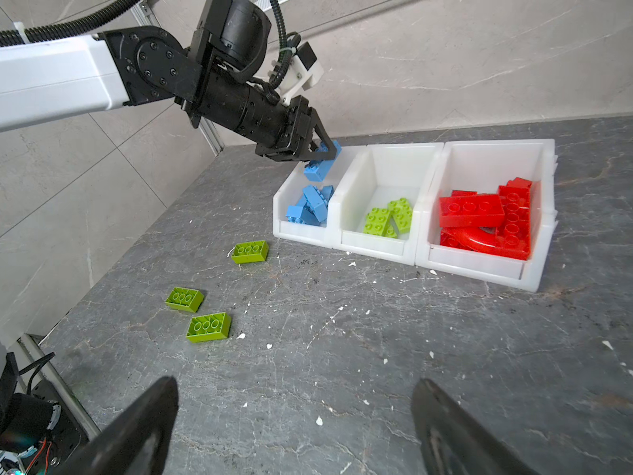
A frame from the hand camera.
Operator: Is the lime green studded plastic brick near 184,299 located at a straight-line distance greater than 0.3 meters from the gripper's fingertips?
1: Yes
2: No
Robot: 1
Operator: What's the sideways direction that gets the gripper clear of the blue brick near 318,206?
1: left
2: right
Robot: 1
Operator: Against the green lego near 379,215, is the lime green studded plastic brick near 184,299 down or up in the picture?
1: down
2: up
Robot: 1
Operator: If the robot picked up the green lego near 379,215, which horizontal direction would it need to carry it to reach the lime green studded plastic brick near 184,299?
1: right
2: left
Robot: 2
